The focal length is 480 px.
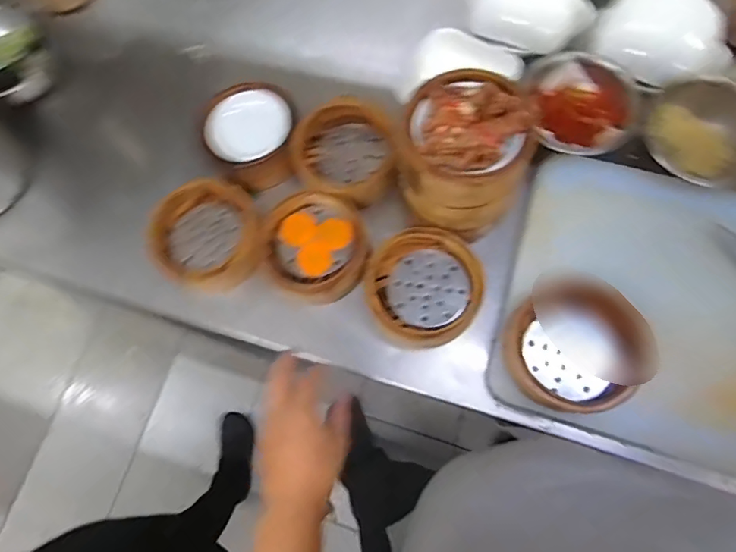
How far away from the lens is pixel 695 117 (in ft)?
2.128

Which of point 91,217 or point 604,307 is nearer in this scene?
point 604,307

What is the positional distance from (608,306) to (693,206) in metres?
0.222

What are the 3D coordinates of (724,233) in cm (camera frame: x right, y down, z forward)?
(44.7, -5.4, 59.5)

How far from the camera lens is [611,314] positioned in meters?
0.503

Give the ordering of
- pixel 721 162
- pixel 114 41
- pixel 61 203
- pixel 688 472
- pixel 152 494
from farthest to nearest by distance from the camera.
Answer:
pixel 152 494 > pixel 114 41 > pixel 61 203 > pixel 721 162 > pixel 688 472

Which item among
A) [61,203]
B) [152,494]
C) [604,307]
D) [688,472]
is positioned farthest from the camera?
[152,494]

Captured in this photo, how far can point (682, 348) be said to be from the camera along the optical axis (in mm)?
583

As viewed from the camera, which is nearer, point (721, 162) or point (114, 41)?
point (721, 162)

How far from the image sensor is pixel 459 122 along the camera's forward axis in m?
0.484

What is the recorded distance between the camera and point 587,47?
67.6cm

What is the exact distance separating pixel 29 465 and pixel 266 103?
1.396 metres

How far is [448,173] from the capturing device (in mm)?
499

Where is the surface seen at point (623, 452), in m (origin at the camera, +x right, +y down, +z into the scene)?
(0.310, 0.214, 0.577)

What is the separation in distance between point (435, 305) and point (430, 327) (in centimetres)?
2.8

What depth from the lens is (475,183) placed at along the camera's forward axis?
50.3 cm

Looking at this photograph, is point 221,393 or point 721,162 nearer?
point 721,162

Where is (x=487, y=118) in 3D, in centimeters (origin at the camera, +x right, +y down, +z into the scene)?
(12.4, -16.4, 49.4)

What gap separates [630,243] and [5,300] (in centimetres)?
201.3

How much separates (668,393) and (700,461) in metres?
0.086

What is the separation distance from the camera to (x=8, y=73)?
0.701 meters

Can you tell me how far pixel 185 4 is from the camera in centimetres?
91.0

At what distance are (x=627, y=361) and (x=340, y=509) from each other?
1147 millimetres
